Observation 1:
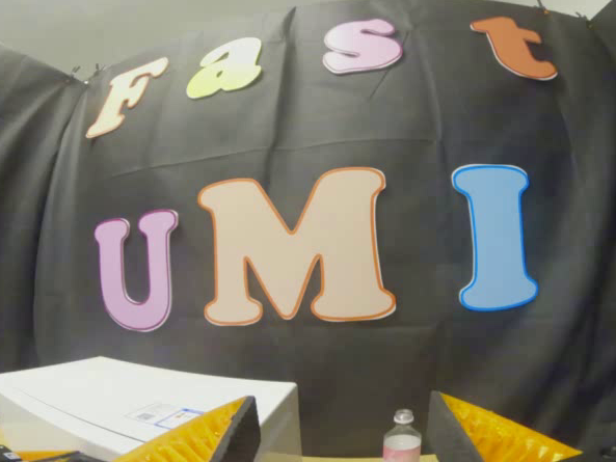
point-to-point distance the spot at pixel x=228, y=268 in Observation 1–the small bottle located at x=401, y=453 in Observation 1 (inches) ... 18.8
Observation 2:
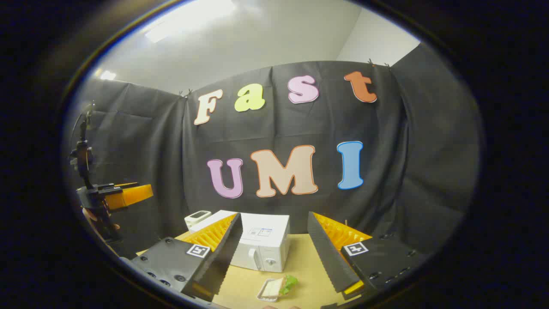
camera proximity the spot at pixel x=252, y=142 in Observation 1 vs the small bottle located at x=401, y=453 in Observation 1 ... small bottle located at x=401, y=453 in Observation 1
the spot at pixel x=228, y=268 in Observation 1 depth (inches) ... 24.6
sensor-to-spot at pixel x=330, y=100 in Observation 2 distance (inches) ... 27.7
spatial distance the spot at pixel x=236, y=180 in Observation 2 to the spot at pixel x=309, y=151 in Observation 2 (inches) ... 19.4
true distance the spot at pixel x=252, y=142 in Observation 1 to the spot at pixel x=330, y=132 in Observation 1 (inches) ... 6.5
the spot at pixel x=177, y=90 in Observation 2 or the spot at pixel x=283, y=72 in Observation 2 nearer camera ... spot at pixel x=283, y=72 in Observation 2
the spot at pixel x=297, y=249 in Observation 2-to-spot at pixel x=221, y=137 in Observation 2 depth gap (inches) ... 11.0
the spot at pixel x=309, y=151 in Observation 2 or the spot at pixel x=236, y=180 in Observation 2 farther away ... spot at pixel x=236, y=180 in Observation 2
